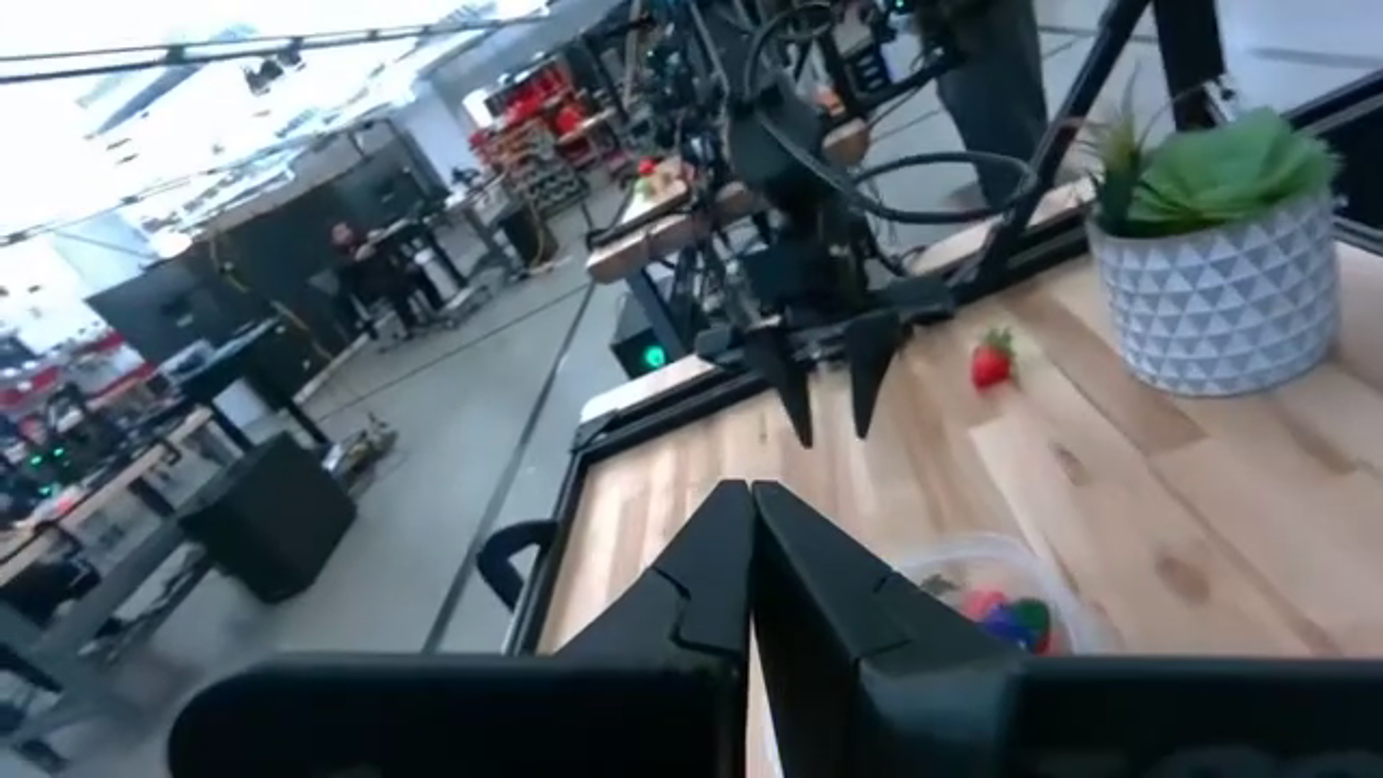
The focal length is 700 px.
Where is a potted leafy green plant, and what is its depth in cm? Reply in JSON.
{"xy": [1213, 240], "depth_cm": 43.6}
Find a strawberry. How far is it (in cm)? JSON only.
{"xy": [990, 357], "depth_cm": 63.0}
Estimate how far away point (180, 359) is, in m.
4.337
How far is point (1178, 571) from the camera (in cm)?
39.5
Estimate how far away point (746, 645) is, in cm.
6.0
